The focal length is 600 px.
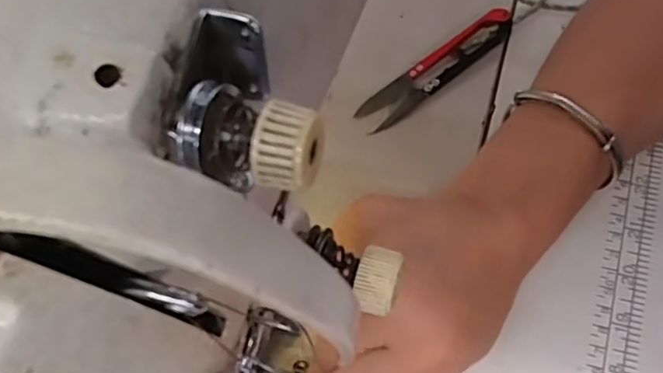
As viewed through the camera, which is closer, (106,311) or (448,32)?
(106,311)

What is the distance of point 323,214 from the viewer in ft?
1.096

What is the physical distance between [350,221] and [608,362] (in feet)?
0.489

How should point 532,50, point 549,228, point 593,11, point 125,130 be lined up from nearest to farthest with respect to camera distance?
point 125,130, point 549,228, point 593,11, point 532,50

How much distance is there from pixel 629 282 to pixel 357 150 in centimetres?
16.0

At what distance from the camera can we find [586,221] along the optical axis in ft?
0.996

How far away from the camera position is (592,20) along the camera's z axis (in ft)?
0.984

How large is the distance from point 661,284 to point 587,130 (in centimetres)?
9.3

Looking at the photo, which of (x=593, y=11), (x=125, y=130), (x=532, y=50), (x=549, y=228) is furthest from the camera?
(x=532, y=50)

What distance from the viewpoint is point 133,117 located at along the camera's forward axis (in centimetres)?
10.1

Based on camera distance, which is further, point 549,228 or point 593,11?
point 593,11

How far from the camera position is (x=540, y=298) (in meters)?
0.291

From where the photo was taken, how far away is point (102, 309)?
0.349 feet

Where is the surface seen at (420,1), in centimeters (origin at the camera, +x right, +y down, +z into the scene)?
(5.5, -11.2, 36.5)

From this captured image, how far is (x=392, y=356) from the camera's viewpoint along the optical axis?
0.711 feet

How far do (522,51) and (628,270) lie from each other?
140 mm

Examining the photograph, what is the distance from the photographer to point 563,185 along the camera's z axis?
25.8 cm

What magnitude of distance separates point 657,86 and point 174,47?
245mm

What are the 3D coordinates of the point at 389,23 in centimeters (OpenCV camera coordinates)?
(3.6, -9.7, 36.3)

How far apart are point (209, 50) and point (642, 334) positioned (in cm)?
25.7

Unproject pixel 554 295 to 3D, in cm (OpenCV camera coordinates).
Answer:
(11.2, 5.5, 29.0)

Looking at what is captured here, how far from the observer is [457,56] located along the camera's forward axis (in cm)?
34.6

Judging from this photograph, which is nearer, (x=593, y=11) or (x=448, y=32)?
(x=593, y=11)
